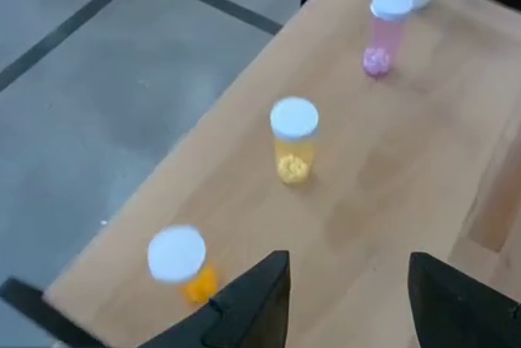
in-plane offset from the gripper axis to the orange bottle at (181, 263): 73 millimetres left, 33 millimetres down
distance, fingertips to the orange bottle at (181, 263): 103 millimetres
